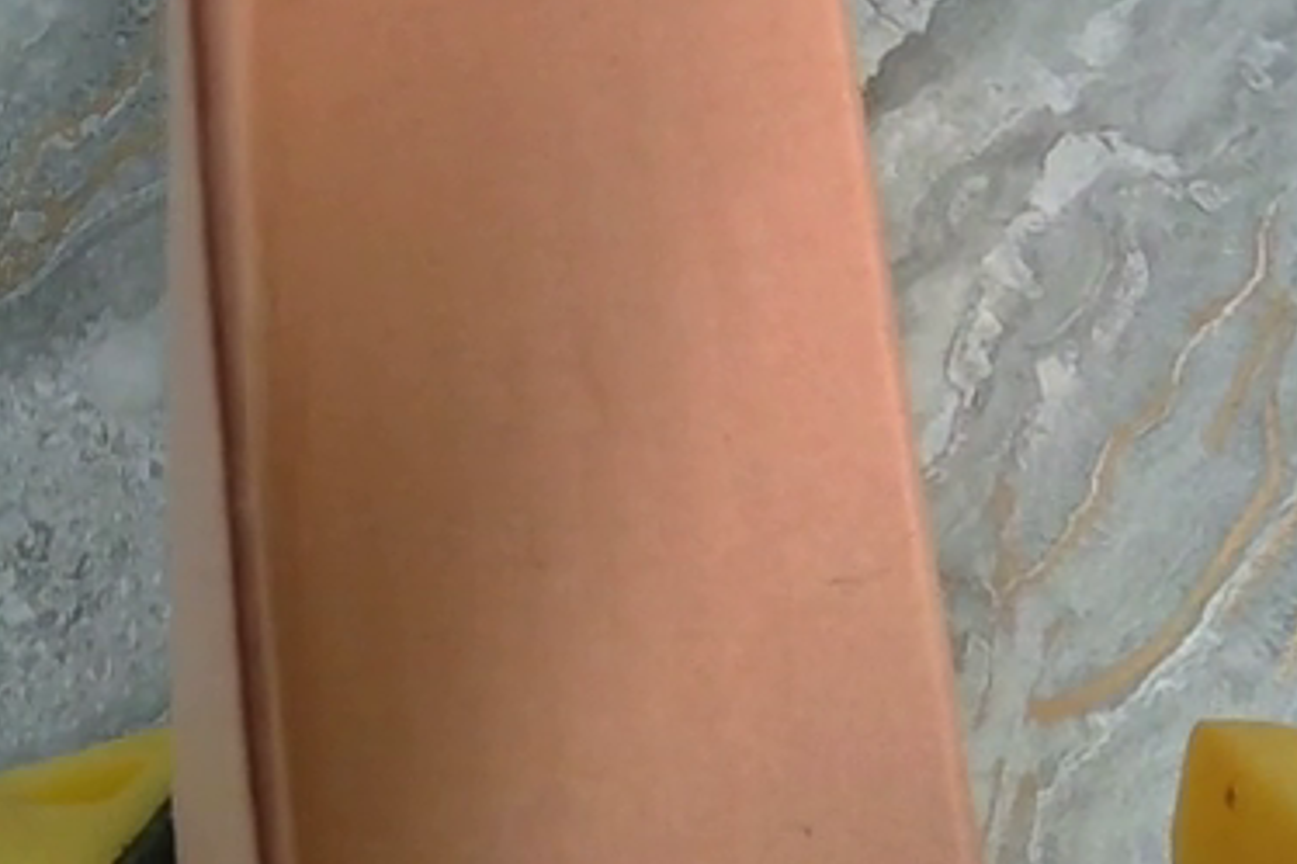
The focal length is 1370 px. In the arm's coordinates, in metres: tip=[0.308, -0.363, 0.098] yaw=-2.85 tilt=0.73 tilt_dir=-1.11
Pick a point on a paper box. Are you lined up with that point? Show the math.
Paper box: at (556, 324)
Going straight down, the gripper lands at: (726, 798)
Offset right in the image ≈ -0.004 m
Offset up in the image ≈ 0.026 m
Image right, in the arm's axes = (cos(yaw), sin(yaw)) = (cos(-2.85), sin(-2.85)) = (-0.958, -0.287)
Image up, in the arm's axes = (-sin(yaw), cos(yaw)) = (0.287, -0.958)
Move = offset right × image right + offset up × image up = -0.004 × (-0.958, -0.287) + 0.026 × (0.287, -0.958) = (0.011, -0.024) m
Goal = tip + move = (0.308, -0.363) + (0.011, -0.024) = (0.319, -0.387) m
Length of the move = √(0.011² + (-0.024)²) = 0.026 m
Lined up (within 0.02 m)? 0.026 ≥ 0.02, so no
